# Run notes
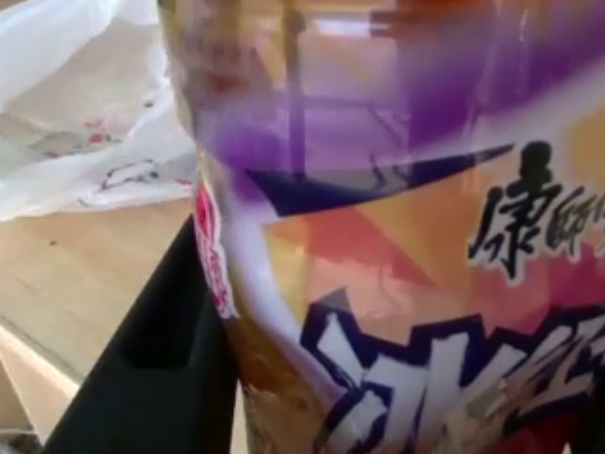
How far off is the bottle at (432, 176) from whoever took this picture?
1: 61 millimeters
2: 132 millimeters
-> 1
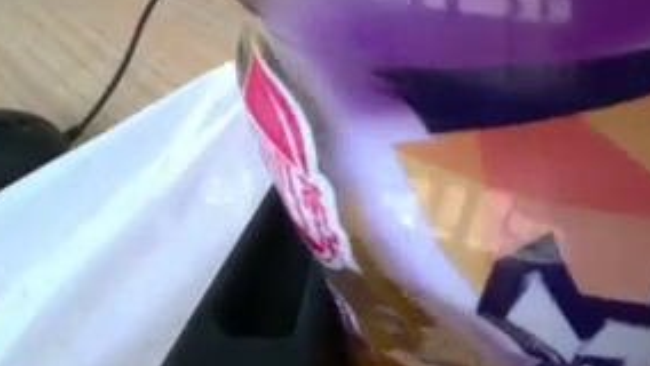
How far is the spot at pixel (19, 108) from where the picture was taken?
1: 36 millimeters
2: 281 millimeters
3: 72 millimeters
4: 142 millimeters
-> 2
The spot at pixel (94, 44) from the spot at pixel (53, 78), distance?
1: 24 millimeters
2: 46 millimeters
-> 1
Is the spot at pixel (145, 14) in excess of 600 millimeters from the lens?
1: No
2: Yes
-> 1
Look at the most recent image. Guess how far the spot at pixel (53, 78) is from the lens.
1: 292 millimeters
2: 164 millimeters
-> 1
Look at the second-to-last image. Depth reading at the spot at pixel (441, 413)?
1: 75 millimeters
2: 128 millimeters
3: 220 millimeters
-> 1
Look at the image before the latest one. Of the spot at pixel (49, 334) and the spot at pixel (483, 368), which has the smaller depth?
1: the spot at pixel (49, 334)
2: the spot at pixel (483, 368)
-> 2
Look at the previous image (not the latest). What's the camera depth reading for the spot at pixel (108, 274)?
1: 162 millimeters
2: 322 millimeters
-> 2
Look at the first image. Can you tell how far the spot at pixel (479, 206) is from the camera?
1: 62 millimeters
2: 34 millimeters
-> 1
